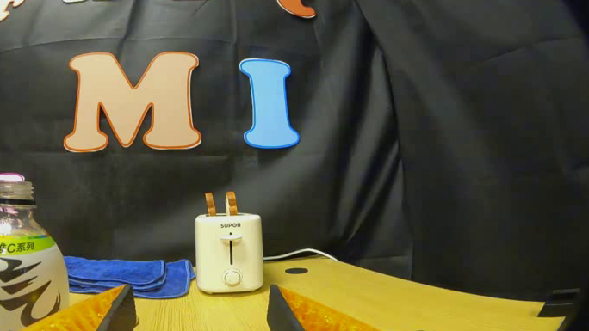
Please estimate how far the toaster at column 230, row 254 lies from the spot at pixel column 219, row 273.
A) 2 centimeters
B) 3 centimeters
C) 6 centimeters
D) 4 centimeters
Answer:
D
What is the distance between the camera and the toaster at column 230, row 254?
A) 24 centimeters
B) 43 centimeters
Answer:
B
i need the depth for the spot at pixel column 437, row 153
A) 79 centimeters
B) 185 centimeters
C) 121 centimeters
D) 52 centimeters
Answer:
A
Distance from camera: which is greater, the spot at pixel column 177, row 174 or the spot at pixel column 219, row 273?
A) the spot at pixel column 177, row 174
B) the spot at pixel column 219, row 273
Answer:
A
